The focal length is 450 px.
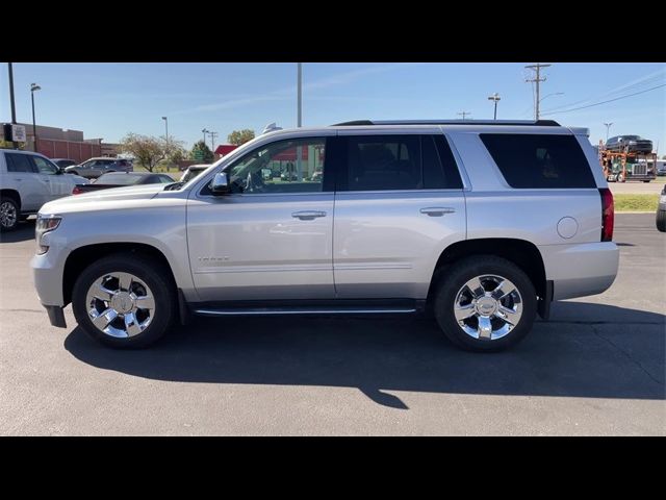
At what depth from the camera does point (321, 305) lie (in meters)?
4.17

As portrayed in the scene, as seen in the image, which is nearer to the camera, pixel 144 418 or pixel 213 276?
pixel 144 418

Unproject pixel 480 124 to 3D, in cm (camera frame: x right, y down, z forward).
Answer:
(140, -119, 432)

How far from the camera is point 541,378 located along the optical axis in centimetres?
371

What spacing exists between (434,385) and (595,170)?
2444mm

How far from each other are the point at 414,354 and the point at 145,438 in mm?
2331

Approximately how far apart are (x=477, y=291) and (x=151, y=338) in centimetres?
300

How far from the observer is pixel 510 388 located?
11.6 feet

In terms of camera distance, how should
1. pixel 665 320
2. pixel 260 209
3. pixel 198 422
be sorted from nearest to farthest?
pixel 198 422 < pixel 260 209 < pixel 665 320

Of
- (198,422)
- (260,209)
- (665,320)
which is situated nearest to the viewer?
(198,422)

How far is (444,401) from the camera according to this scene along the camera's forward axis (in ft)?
11.0

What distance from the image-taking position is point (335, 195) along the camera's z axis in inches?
159

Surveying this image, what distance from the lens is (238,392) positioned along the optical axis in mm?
3477

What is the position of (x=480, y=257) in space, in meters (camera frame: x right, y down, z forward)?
(1.34, 0.07, 4.13)

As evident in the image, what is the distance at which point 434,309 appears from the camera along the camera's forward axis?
4.21m

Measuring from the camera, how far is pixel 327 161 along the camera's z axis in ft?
13.6

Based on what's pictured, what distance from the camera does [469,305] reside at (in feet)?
13.6

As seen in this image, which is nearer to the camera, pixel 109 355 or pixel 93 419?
pixel 93 419

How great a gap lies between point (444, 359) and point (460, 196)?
1.46 metres

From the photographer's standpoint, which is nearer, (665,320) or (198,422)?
(198,422)

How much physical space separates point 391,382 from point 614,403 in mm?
1616

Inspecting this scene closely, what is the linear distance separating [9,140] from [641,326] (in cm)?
1999

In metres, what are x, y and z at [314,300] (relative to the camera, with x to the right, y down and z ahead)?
(-0.17, 0.47, 4.21)
